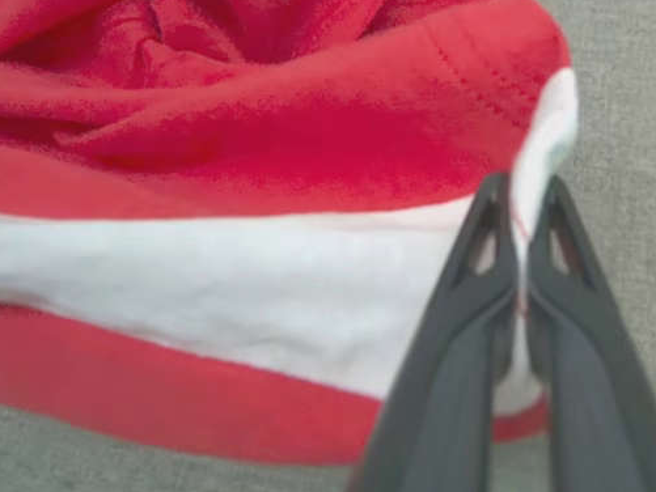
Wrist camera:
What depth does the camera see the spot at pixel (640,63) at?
6.8 inches
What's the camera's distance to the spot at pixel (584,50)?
7.1 inches
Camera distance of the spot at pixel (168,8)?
7.1 inches
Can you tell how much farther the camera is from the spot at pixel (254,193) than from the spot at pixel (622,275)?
1.0 inches
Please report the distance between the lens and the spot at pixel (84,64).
7.8 inches
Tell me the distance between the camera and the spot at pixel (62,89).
7.5 inches
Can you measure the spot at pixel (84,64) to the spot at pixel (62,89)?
0.5 inches
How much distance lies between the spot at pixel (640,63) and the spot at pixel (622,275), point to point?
2.8 inches
